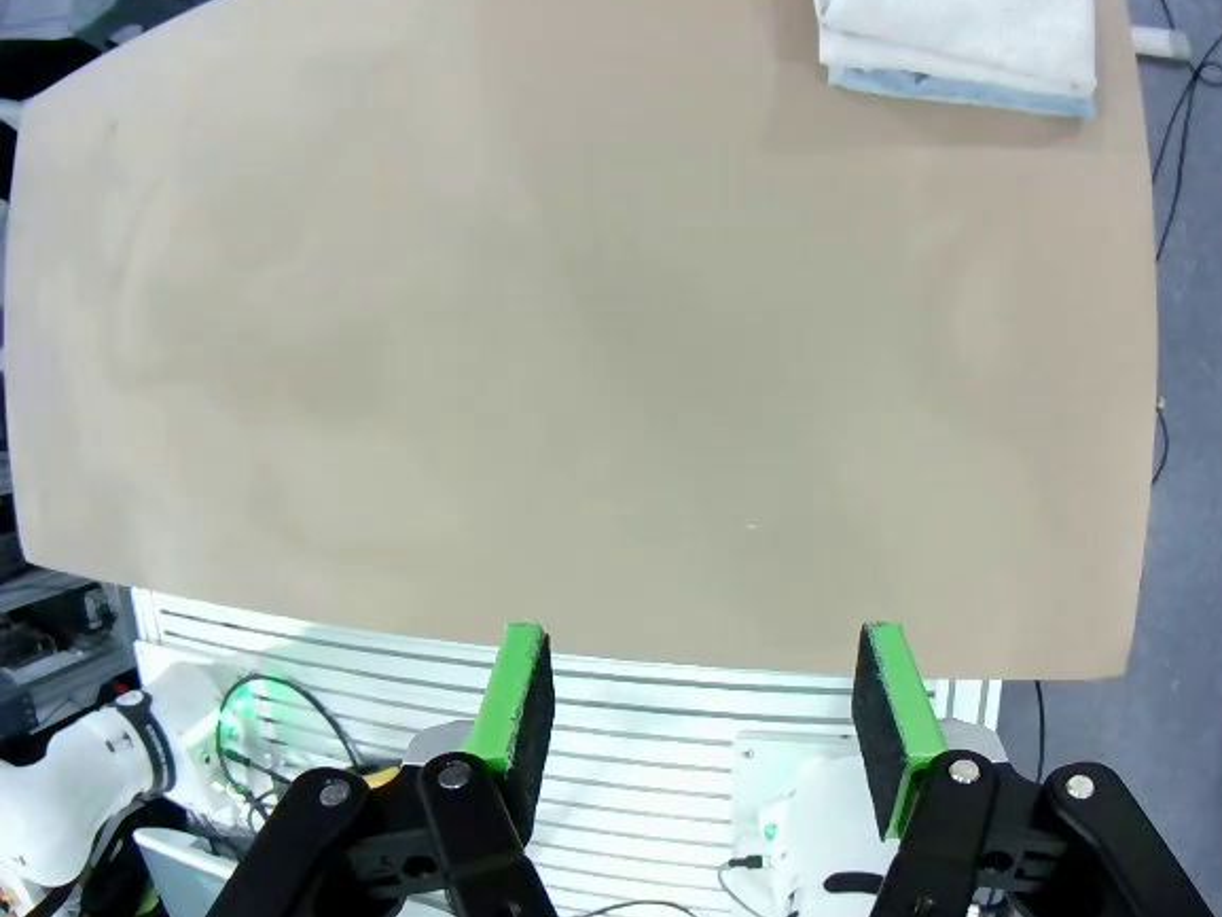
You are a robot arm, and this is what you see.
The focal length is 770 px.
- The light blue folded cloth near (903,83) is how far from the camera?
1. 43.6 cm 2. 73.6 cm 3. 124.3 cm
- 1. 43.6 cm
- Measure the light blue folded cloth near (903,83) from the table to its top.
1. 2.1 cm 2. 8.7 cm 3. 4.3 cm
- 1. 2.1 cm
